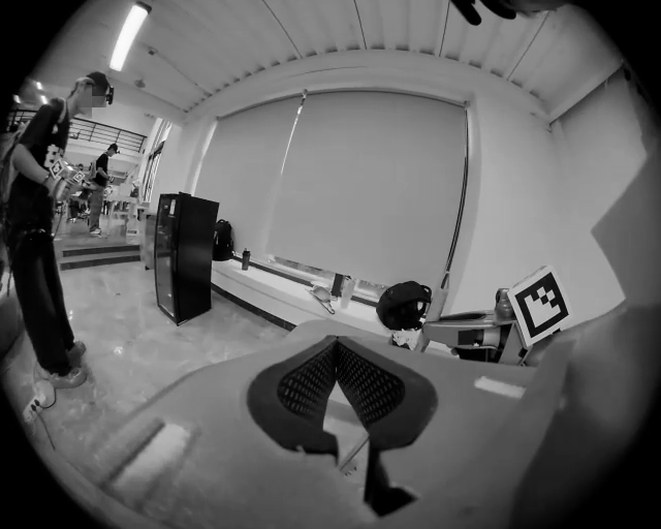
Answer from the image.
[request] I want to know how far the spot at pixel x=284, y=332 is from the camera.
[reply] The image puts the spot at pixel x=284, y=332 at a depth of 1.337 metres.
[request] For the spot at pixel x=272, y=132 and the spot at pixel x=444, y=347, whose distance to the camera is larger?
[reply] Ranking the spot at pixel x=272, y=132 and the spot at pixel x=444, y=347 by depth, the farther comes out as the spot at pixel x=272, y=132.
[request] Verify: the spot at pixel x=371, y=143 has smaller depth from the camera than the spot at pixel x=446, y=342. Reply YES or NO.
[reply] NO
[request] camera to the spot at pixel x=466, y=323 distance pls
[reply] The camera's distance to the spot at pixel x=466, y=323 comes out to 0.157 metres.
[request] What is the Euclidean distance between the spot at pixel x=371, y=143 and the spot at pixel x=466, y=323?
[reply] The 3D distance between the spot at pixel x=371, y=143 and the spot at pixel x=466, y=323 comes to 1.525 metres.
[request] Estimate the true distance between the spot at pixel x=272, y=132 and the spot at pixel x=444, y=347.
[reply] The direct distance between the spot at pixel x=272, y=132 and the spot at pixel x=444, y=347 works out to 2.685 metres.
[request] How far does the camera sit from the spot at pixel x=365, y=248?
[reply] The spot at pixel x=365, y=248 is at a depth of 1.291 metres.
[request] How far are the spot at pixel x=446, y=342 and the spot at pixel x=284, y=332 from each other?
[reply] The real-world distance between the spot at pixel x=446, y=342 and the spot at pixel x=284, y=332 is approximately 1.421 metres.
